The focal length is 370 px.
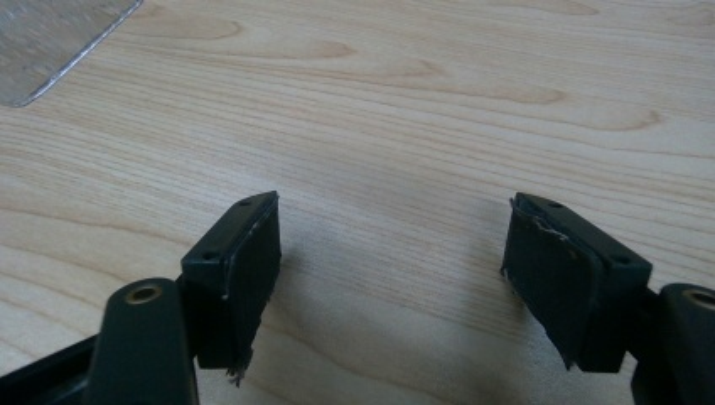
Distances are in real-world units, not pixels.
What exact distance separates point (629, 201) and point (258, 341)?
119 millimetres

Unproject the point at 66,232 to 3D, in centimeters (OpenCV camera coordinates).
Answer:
(-8.9, 0.9, 11.1)

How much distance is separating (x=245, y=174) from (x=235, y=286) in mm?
67

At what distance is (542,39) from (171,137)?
0.152m

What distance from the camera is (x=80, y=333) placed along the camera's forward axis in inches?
3.82

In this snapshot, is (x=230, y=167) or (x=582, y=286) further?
(x=230, y=167)

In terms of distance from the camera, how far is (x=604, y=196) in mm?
116

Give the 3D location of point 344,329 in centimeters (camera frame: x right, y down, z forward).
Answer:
(-0.3, 3.4, 9.7)

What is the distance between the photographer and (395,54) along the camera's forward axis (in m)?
0.148

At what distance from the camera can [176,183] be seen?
120mm

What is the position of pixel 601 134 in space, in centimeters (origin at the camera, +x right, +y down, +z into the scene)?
(8.6, -2.4, 12.8)

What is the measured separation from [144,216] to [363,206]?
0.068m

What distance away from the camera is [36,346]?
9.6cm

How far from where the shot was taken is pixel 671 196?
0.380ft

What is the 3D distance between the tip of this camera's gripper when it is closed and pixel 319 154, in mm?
34

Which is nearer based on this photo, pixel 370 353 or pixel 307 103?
pixel 370 353

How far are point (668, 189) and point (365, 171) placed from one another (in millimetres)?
98

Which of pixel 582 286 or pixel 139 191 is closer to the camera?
pixel 582 286

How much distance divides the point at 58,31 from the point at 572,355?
0.677 ft

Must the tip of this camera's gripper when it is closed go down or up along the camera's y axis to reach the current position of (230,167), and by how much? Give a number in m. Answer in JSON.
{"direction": "up", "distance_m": 0.018}

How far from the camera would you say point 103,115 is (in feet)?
0.439

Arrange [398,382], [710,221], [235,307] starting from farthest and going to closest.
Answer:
[710,221] > [398,382] > [235,307]

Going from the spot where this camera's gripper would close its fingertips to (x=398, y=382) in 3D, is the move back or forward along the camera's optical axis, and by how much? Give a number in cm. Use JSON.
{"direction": "back", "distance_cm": 2.1}

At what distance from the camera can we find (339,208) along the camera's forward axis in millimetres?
115

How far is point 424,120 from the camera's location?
0.132 metres

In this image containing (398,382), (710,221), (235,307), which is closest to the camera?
(235,307)

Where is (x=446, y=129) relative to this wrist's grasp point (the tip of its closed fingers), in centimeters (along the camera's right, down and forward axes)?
(2.3, -3.2, 1.7)
